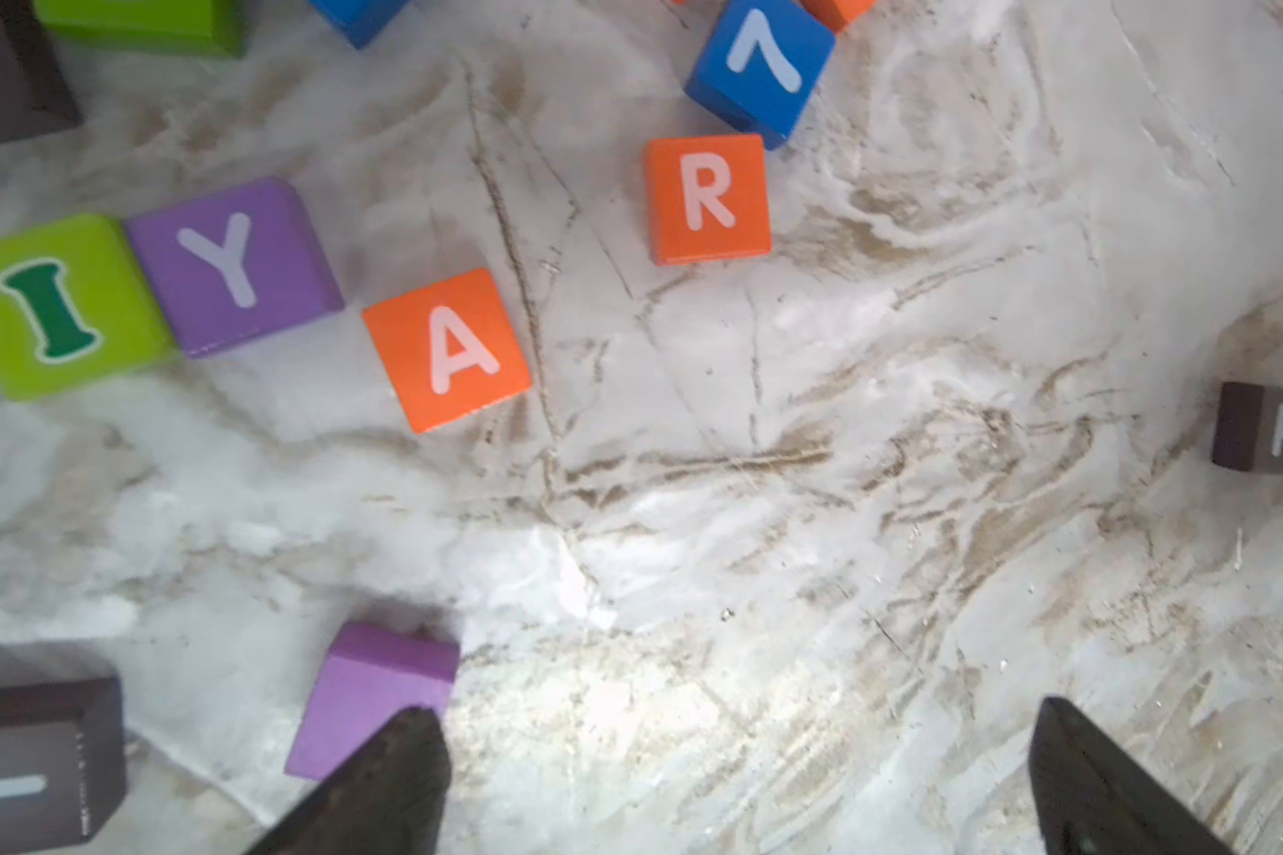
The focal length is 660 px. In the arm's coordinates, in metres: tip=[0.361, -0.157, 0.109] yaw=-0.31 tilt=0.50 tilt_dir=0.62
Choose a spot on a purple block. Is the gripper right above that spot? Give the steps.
Purple block: pixel (233, 257)
Spot straight below the gripper: (631, 527)
Error right in the image ≈ -0.086 m
Error up in the image ≈ 0.068 m
Image right, in the arm's axes = (cos(yaw), sin(yaw)) = (cos(-0.31), sin(-0.31)) = (0.952, -0.305)
Image up, in the arm's axes = (-sin(yaw), cos(yaw)) = (0.305, 0.952)
Move = error right × image right + error up × image up = -0.086 × (0.952, -0.305) + 0.068 × (0.305, 0.952) = (-0.061, 0.091) m
New position = tip + move = (0.361, -0.157) + (-0.061, 0.091) = (0.300, -0.066) m
Distance to move = √((-0.061)² + 0.091²) = 0.110 m
Lined up (within 0.02 m)? 0.110 ≥ 0.02, so no
